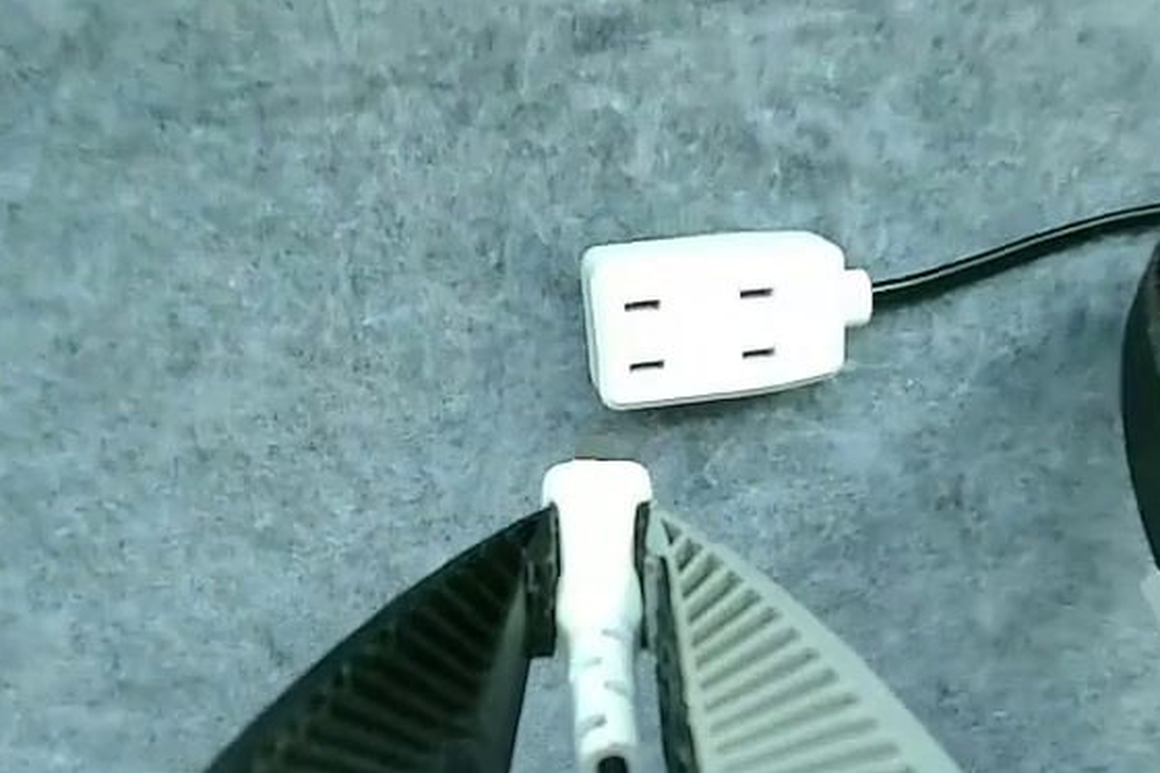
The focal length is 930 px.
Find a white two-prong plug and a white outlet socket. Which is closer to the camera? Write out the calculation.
White two-prong plug: pixel (594, 536), depth ≈ 13.6 cm
White outlet socket: pixel (716, 319), depth ≈ 18.1 cm
Compare the depths: 13.6 < 18.1
Closer to the camera: white two-prong plug
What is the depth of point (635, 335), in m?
0.180
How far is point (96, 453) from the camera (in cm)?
20.7
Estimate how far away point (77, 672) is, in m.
0.226
